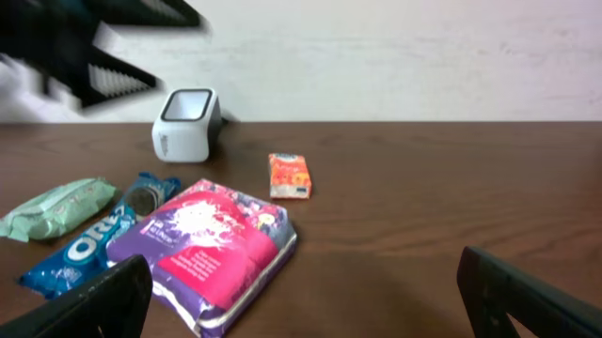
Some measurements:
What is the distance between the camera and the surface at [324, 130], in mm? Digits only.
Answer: 573
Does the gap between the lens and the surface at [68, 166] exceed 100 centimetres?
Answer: No
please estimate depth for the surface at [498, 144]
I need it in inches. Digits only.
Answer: 19.9
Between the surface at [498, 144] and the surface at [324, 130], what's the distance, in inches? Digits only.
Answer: 11.6
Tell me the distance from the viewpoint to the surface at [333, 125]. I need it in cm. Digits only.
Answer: 58.9
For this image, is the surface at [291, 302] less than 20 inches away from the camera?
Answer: Yes
